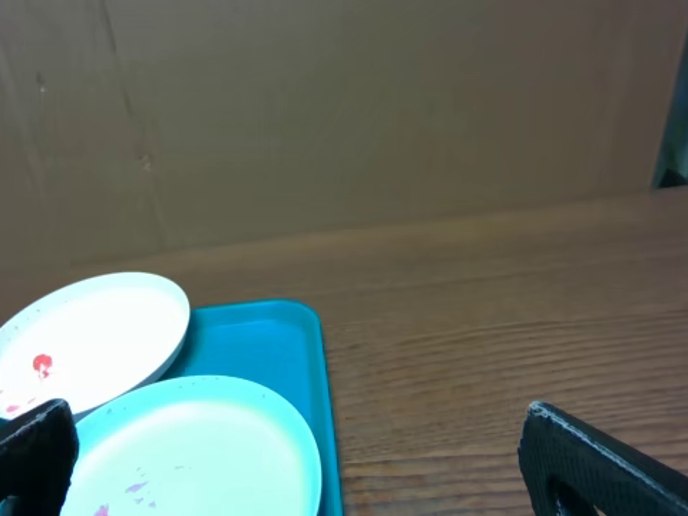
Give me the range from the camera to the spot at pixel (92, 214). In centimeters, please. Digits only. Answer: 58.9
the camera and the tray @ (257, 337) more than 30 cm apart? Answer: Yes.
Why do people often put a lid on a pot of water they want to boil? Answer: The lid keeps heat in, so the water boils faster.
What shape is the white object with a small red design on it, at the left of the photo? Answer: Round
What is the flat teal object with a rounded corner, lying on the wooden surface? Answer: A tray
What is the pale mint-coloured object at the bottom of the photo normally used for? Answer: Serving food
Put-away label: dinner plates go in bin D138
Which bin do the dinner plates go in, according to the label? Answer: D138
